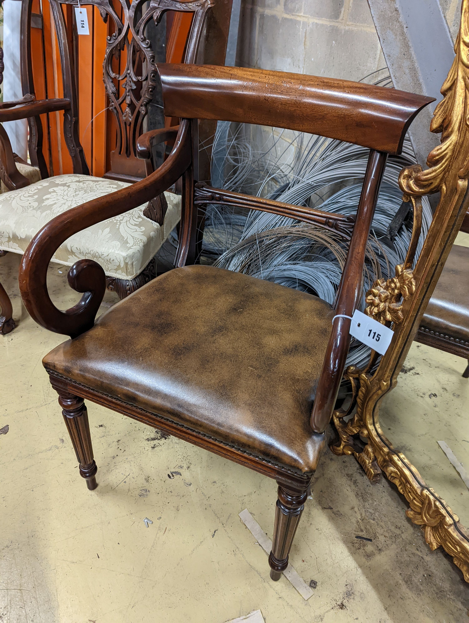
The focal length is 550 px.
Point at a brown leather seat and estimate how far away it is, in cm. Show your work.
Position in the image: (212, 360)
Edges: (60, 345), (317, 382)
Size in pixels = sqrt((317 - 60)^2 + (382 - 345)^2) = 260 px
Actual size: about 49.0 cm
Distance = focal length * actual size / size in pixels = 550 * 49.0 / 260 = 103.7 cm
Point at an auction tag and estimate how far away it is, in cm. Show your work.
Position in the image: (370, 332)
Edges: (352, 317), (389, 345)
Size in pixels = sqrt((389 - 352)^2 + (345 - 317)^2) = 46 px
Actual size: about 7.4 cm
Distance = focal length * actual size / size in pixels = 550 * 7.4 / 46 = 88.5 cm
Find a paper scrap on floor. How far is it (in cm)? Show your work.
Position in the image: (267, 549)
Edges: (241, 511), (309, 597)
Size in pixels = sqrt((309 - 241)^2 + (597 - 511)^2) = 110 px
Actual size: about 24.3 cm
Distance = focal length * actual size / size in pixels = 550 * 24.3 / 110 = 121.5 cm
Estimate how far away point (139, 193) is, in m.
1.132
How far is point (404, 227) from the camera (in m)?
1.457
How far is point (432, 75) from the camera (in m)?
1.198
